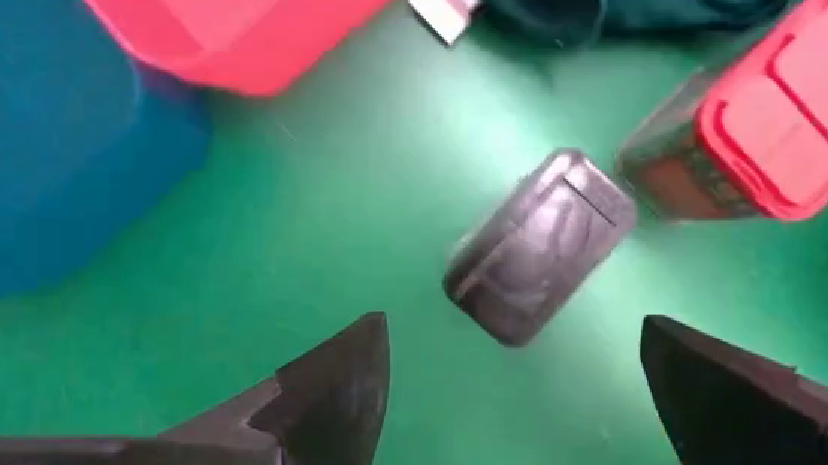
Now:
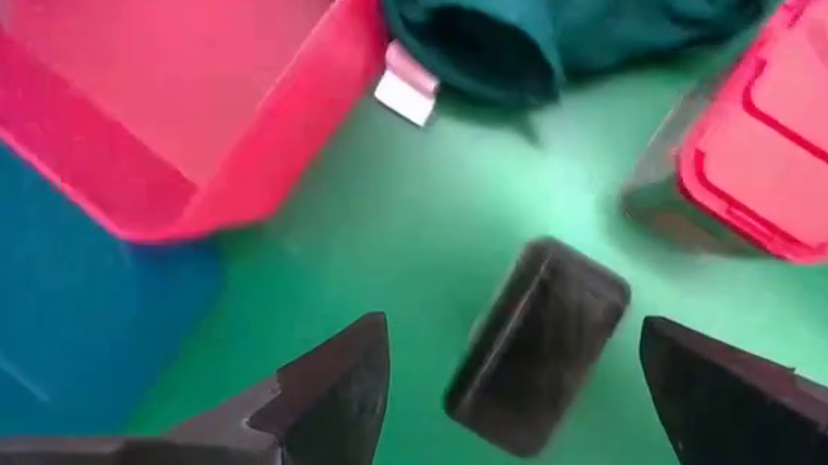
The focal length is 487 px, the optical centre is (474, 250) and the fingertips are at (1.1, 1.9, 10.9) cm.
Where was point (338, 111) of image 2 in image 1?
[370, 5]
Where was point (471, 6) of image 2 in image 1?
out of view
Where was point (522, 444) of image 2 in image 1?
[510, 336]
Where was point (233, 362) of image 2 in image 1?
[201, 241]
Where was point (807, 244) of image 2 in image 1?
[792, 201]
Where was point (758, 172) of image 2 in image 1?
[766, 132]
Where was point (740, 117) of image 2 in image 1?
[761, 80]
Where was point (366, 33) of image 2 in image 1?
out of view
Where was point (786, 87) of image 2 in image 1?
[805, 63]
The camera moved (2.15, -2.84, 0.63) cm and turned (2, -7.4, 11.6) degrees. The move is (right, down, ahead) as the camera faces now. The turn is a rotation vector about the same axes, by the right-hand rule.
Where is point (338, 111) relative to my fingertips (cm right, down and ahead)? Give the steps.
In image 1: (370, 5)
Lens distortion: small
Without the rotation = (370, 5) rotated by (-2, 7.4, -11.6) degrees = (392, 50)
Shift in y = 50 − 111 = -61 px
Pixels from centre = 50 − 250 = -200 px
Depth = (focal length × move down − pixels from centre × move ahead) ÷ shift = (487 × (-2.84) − (-200) × 0.63) ÷ (-61) = (-1383.08 − (-126)) ÷ (-61) = -1257.08 ÷ (-61) = 20.6 cm
Right of the camera = (x − centre x) × depth ÷ focal length = (338 − 474) × 20.6 ÷ 487 = -5.8 cm
Down from the camera = (y − centre y) × depth ÷ focal length = (111 − 250) × 20.6 ÷ 487 = -5.9 cm
Offset = (right, down, depth) − fingertips = (-5.8, -5.9, 20.6) − (1.1, 1.9, 10.9) = (-6.9, -7.8, 9.7) cm
Between the fingers? no
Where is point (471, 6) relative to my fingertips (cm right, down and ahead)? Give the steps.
In image 1: out of view, so can't triangulate
Depth by eye ≈ 13.8 cm
Right of the camera = (x − centre x) × depth ÷ focal length = (471 − 474) × 13.8 ÷ 487 = -0.1 cm
Down from the camera = (y − centre y) × depth ÷ focal length = (6 − 250) × 13.8 ÷ 487 = -6.9 cm
Offset = (right, down, depth) − fingertips = (-0.1, -6.9, 13.8) − (1.1, 1.9, 10.9) = (-1.2, -8.8, 2.9) cm
Between the fingers? no
